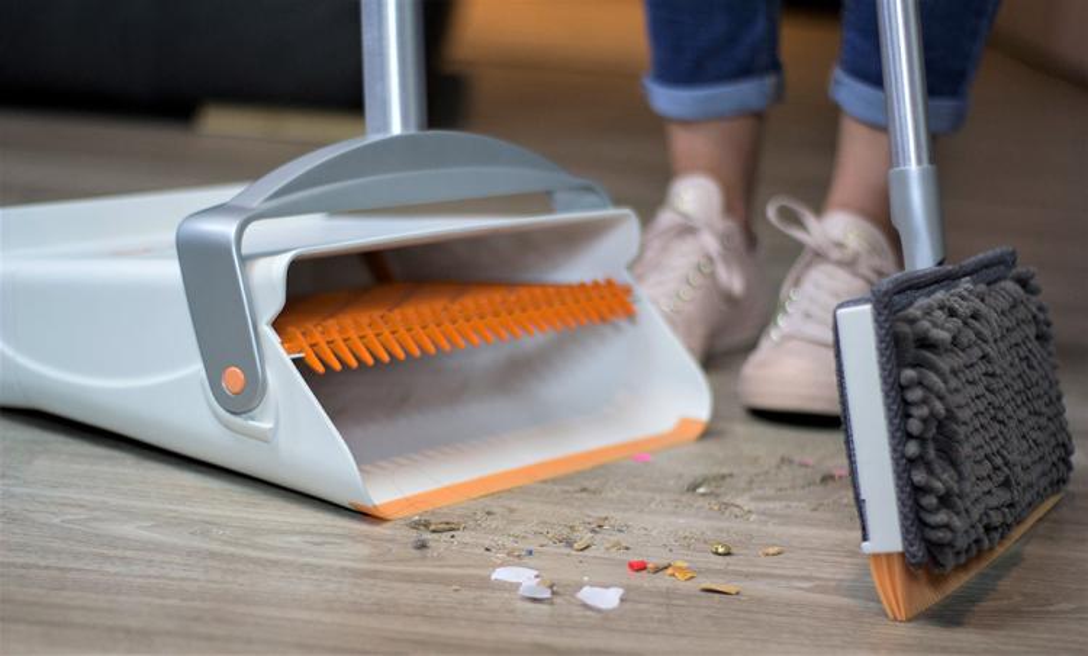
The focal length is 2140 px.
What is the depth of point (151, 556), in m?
1.218
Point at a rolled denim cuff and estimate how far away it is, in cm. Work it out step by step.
Position in the image: (713, 97)
Endpoints: (649, 102), (781, 93)
Size in pixels = √((781 − 649)² + (102 − 93)²) = 132 px
Physical size ≈ 10.4 cm
Depth = focal length × physical size ÷ size in pixels = 2140 × 10.4 ÷ 132 = 168.6 cm
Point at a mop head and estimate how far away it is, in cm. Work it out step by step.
Position in the image: (968, 407)
Endpoints: (968, 261), (971, 563)
Size in pixels = √((971 − 968)² + (563 − 261)²) = 302 px
Physical size ≈ 16.8 cm
Depth = focal length × physical size ÷ size in pixels = 2140 × 16.8 ÷ 302 = 119.0 cm
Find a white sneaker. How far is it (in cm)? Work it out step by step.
Position in the image: (813, 309)
Endpoints: (778, 411), (845, 214)
Size in pixels = √((845 − 778)² + (411 − 214)²) = 208 px
Physical size ≈ 15.1 cm
Depth = focal length × physical size ÷ size in pixels = 2140 × 15.1 ÷ 208 = 155.4 cm
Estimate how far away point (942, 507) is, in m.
1.151
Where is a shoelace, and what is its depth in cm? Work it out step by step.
Position in the image: (817, 273)
Endpoints: (810, 209), (823, 343)
Size in pixels = √((823 − 810)² + (343 − 209)²) = 135 px
Physical size ≈ 9.8 cm
Depth = focal length × physical size ÷ size in pixels = 2140 × 9.8 ÷ 135 = 155.3 cm
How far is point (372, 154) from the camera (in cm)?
135.7
